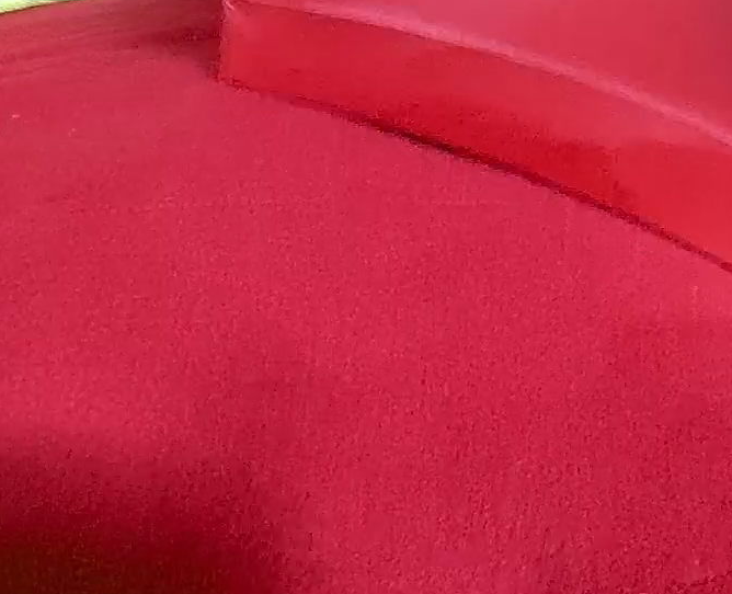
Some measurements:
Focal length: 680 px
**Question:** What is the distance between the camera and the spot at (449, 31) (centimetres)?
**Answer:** It's about 20.8 cm away.

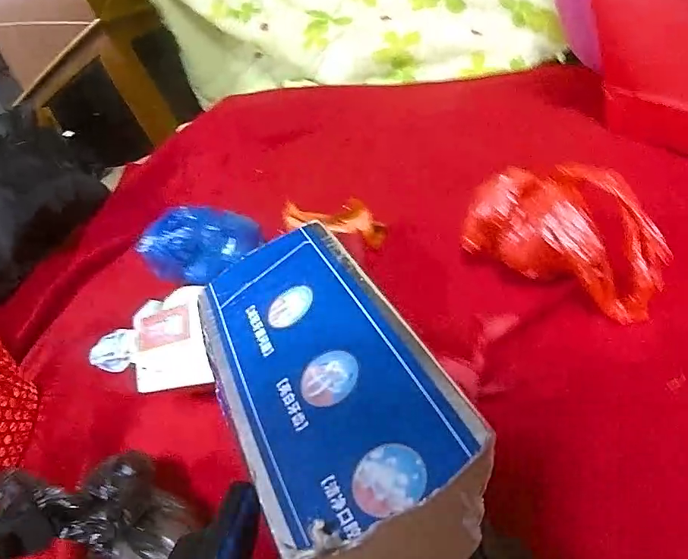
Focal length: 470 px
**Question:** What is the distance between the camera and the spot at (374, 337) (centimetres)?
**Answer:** It's about 9.9 cm away.

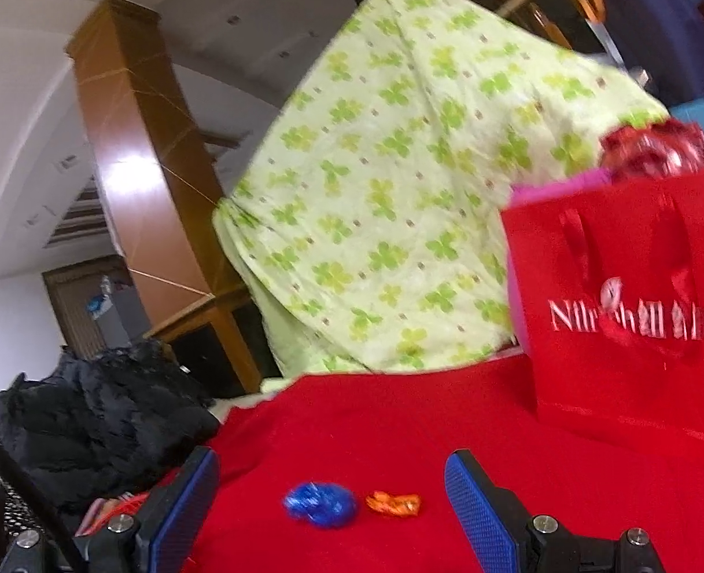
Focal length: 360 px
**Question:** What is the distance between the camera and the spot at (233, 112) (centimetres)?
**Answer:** It's about 333.3 cm away.

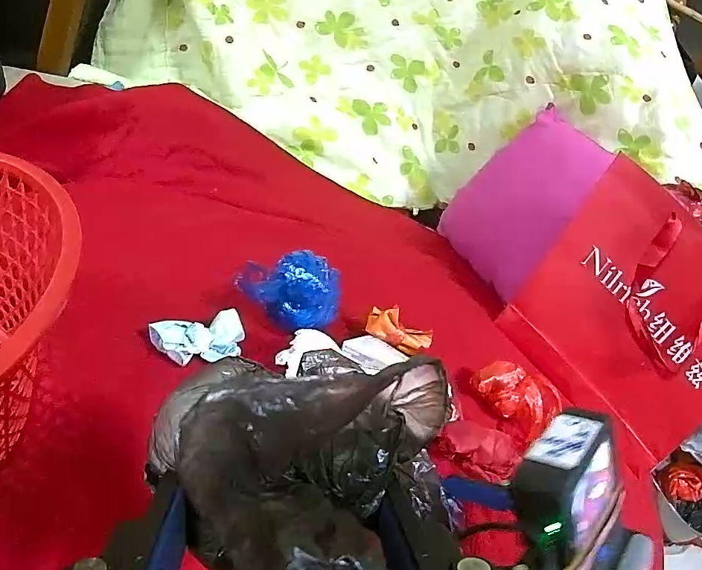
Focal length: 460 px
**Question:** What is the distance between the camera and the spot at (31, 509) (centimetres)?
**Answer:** It's about 19.8 cm away.

